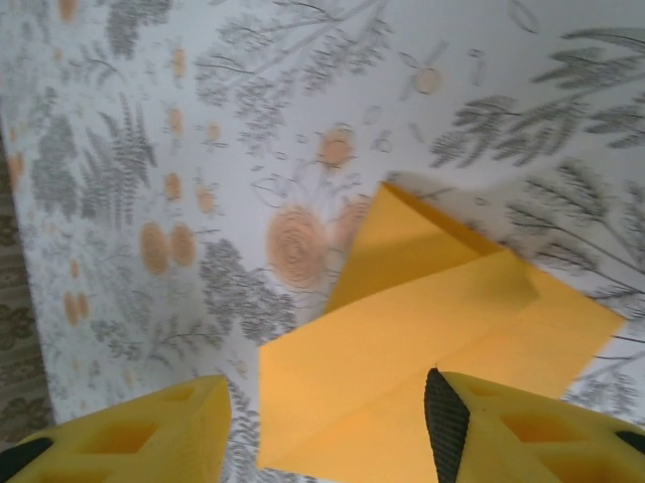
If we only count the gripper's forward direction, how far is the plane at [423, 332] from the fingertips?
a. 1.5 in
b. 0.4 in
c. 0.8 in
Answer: a
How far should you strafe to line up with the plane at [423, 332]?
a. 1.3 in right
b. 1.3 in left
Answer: a
